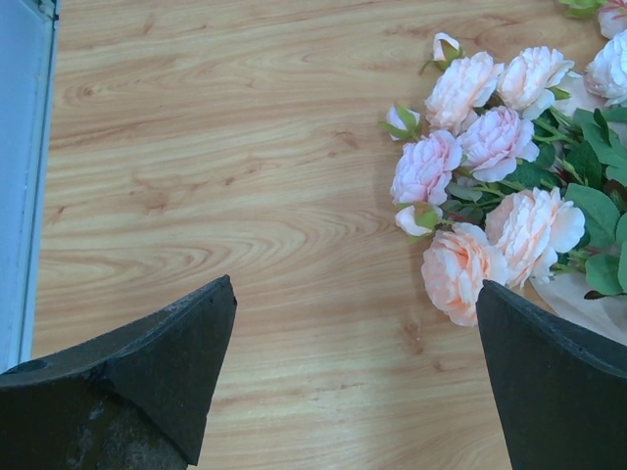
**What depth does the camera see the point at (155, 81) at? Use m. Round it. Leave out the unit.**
0.44

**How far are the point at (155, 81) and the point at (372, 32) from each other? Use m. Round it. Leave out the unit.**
0.22

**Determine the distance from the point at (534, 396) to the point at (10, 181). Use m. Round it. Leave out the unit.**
0.52

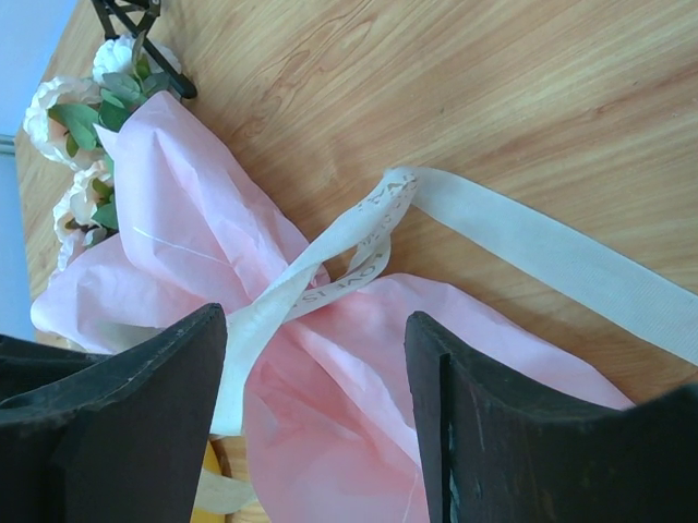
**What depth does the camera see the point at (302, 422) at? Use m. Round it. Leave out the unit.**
0.23

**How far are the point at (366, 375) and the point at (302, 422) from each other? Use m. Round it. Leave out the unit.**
0.05

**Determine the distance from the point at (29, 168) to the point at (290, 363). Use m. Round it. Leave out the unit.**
0.78

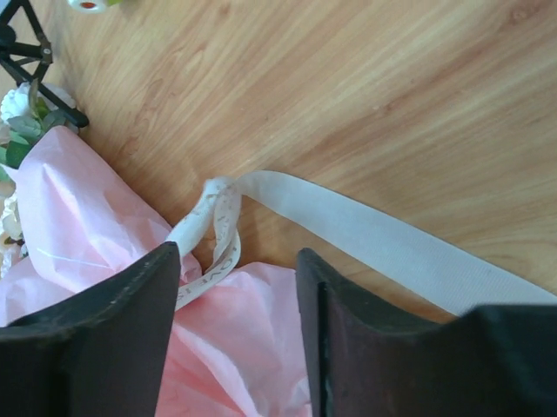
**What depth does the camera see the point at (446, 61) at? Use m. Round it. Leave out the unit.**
0.15

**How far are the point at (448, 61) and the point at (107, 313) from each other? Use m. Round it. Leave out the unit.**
0.15

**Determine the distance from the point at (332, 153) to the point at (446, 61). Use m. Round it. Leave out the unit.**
0.06

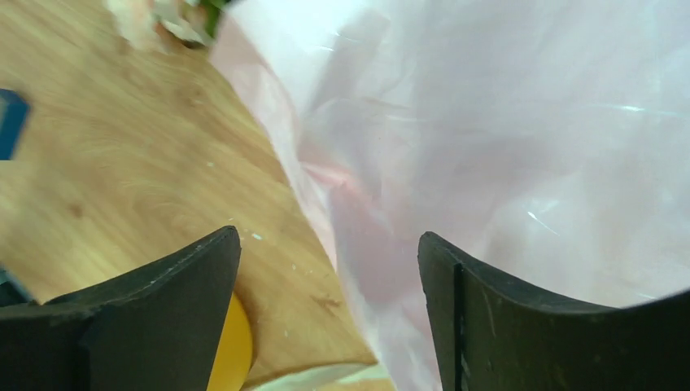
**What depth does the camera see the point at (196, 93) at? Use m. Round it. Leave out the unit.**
0.28

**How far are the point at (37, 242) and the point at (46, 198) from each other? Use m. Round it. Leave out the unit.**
0.05

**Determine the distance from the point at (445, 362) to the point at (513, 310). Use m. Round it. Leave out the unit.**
0.05

